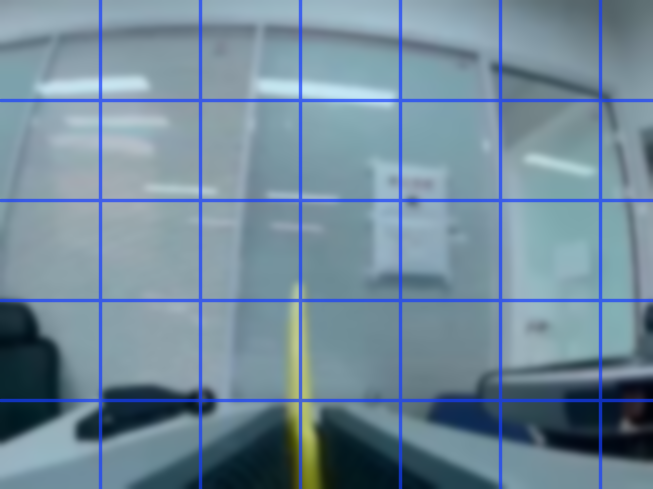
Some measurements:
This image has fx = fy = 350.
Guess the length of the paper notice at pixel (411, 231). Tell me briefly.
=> Looks like 0.45 metres.
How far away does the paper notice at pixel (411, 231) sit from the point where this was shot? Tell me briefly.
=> 1.31 metres, roughly.
